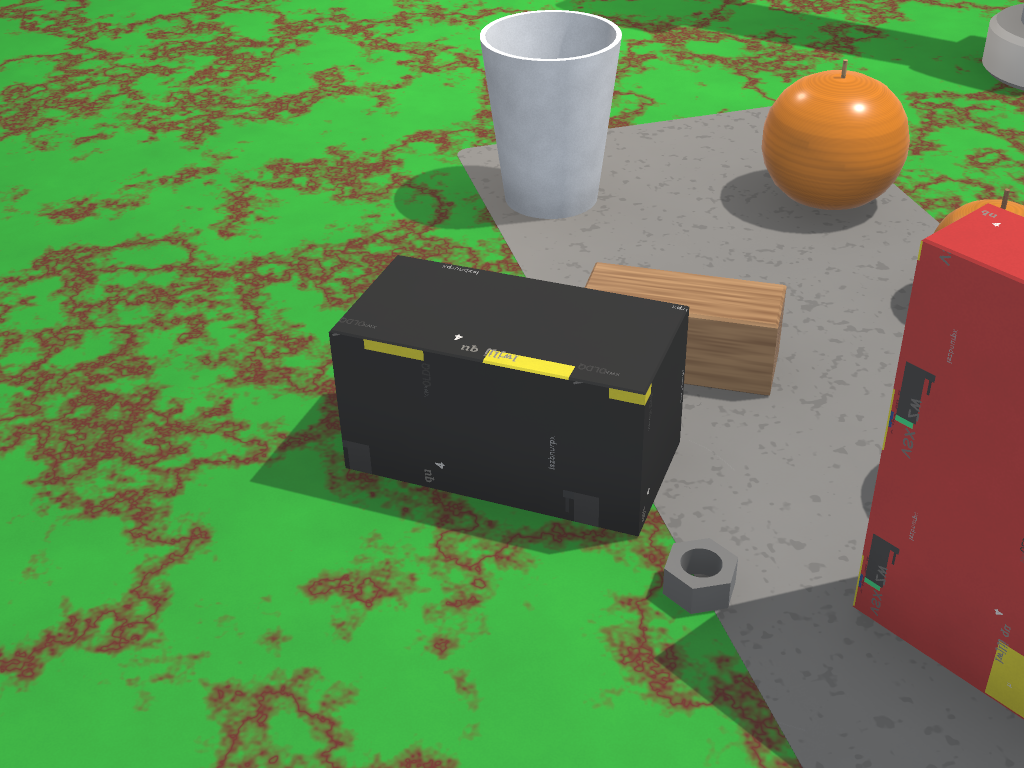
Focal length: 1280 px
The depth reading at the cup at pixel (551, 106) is twenty-eight inches.
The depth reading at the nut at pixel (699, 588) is nineteen inches.
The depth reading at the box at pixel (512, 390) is twenty inches.
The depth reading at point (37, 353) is twenty-five inches.
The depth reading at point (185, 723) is eighteen inches.
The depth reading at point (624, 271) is twenty-four inches.
